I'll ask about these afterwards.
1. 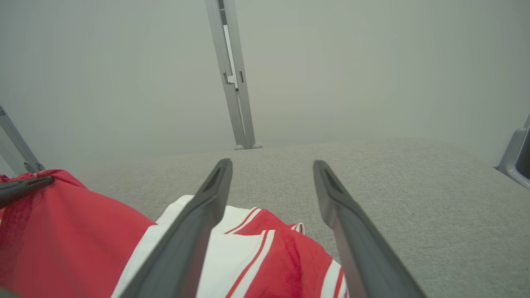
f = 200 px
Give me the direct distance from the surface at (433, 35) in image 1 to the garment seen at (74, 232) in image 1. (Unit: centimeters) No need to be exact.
87
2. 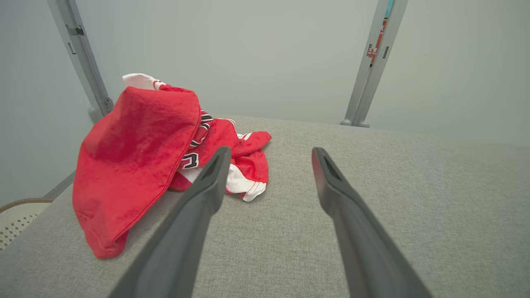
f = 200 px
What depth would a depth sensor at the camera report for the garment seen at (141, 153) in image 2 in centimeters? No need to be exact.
24
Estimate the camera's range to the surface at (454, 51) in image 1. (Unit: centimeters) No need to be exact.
58
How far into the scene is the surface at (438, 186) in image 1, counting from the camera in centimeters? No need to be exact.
28
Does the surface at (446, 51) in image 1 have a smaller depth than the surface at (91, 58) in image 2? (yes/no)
Yes.
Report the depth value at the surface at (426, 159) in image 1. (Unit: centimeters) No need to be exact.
35
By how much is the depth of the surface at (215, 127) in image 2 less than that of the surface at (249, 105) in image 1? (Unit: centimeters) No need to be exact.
40
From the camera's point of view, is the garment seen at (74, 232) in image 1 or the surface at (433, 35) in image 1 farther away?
surface at (433, 35) in image 1
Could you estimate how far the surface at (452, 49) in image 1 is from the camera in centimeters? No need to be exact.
58
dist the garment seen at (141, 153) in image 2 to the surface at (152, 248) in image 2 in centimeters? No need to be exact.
21
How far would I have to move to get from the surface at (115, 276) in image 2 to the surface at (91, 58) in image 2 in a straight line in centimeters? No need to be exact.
83
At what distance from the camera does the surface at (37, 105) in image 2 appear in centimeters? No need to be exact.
53
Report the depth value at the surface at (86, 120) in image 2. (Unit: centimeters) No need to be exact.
69
